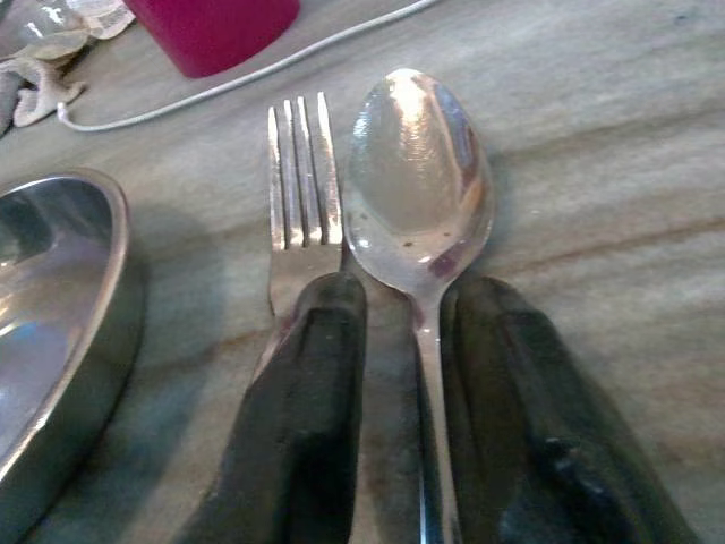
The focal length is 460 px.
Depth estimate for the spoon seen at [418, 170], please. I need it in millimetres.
Roughly 123 millimetres.
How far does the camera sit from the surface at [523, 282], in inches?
Roughly 3.8 inches.
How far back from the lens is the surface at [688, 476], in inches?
Roughly 2.7 inches.
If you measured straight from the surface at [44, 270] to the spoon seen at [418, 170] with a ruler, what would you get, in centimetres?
Roughly 14.1 centimetres.
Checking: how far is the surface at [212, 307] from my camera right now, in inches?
Roughly 5.1 inches.
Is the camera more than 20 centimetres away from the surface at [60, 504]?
No.
